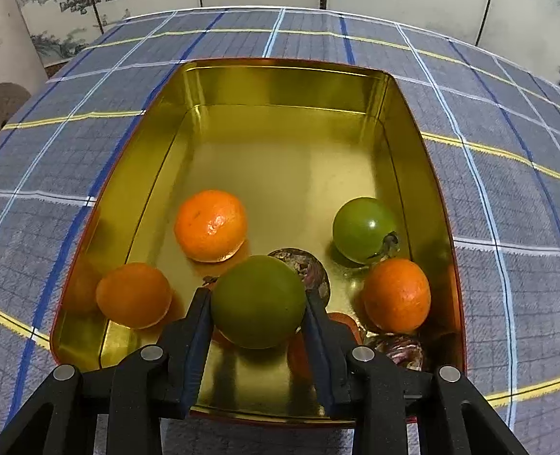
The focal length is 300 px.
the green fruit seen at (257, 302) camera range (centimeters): 10
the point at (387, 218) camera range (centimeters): 15
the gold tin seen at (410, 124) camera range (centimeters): 18
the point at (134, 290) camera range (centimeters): 13
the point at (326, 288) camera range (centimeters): 14
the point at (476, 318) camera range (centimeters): 15
